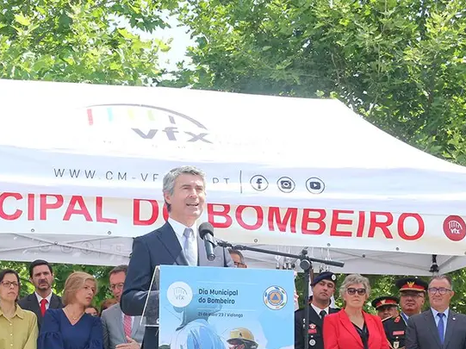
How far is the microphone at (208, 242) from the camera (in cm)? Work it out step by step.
Opposite edges: (204, 221), (212, 260)
Real size across the view ≈ 19.8 cm
Size in the image = √((212 - 204)² + (260 - 221)²) = 40 px
Focal length ≈ 1090 px
Depth = focal length · real size / size in the image = 1090 · 19.8 / 40 = 539.5 cm
